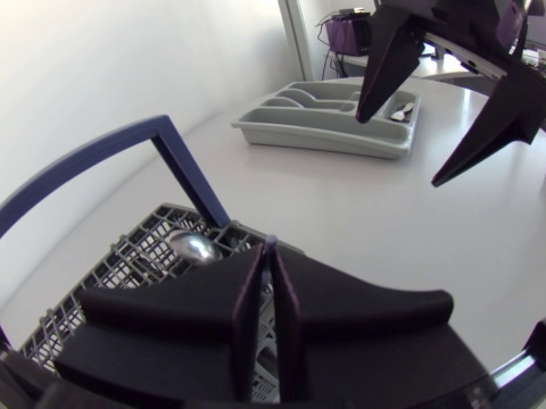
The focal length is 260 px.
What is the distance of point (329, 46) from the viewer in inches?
50.39

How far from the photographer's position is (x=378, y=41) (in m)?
0.14

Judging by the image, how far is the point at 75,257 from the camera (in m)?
0.38

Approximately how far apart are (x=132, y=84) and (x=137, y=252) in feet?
1.87

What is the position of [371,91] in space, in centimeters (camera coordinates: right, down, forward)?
(6.7, -7.5, 15.3)

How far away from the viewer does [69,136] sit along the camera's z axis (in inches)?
17.21

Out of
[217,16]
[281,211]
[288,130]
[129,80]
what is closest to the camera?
[281,211]

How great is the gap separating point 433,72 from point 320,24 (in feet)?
2.62

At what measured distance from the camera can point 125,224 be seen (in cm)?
42.4

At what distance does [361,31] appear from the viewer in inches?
39.53

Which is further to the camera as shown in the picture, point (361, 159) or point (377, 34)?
point (361, 159)

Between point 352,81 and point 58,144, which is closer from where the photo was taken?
point 58,144

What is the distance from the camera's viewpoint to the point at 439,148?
1.235 ft

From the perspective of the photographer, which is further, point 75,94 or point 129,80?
point 129,80

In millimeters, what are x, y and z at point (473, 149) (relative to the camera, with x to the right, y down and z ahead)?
(107, -27, 104)

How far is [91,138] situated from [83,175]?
9.2 centimetres

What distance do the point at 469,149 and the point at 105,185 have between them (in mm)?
679

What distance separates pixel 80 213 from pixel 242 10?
36.65 inches

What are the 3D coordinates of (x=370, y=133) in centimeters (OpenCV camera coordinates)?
(18.2, -13.0, 44.3)

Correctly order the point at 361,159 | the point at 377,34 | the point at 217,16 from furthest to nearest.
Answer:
the point at 217,16 → the point at 361,159 → the point at 377,34

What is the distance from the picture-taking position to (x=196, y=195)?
0.510 feet

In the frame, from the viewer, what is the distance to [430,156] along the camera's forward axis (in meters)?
0.37

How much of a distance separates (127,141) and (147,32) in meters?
0.67
